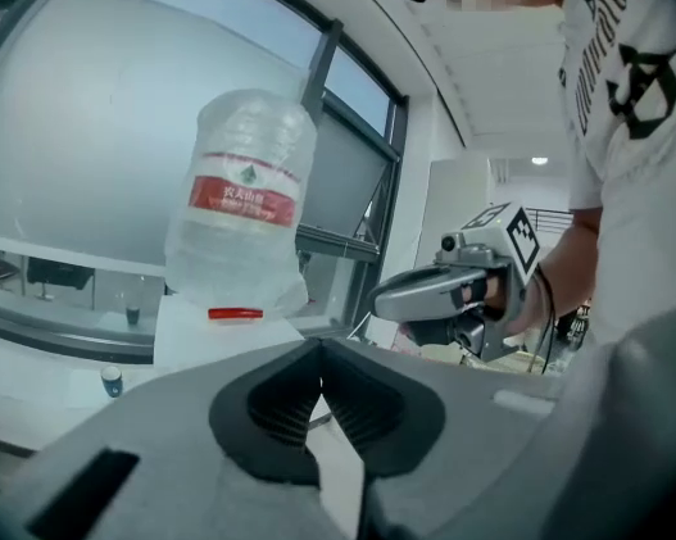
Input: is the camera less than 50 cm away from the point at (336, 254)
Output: no
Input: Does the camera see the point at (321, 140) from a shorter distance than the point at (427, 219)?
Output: yes
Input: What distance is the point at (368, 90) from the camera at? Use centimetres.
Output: 118.5 cm
